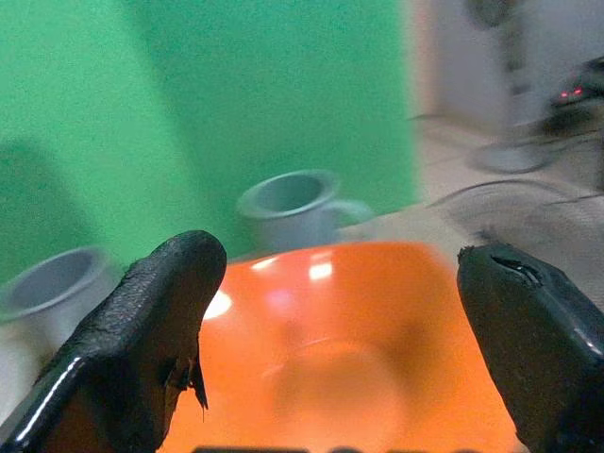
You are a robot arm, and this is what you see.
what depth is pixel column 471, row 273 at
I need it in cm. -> 9.3 centimetres.
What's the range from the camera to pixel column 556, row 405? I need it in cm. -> 6.4 centimetres.
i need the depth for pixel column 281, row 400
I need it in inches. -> 9.5 inches.
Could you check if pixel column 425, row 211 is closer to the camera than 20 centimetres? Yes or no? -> No.
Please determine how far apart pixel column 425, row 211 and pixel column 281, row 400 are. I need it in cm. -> 25.9 centimetres.
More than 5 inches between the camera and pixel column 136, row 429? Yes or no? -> No.
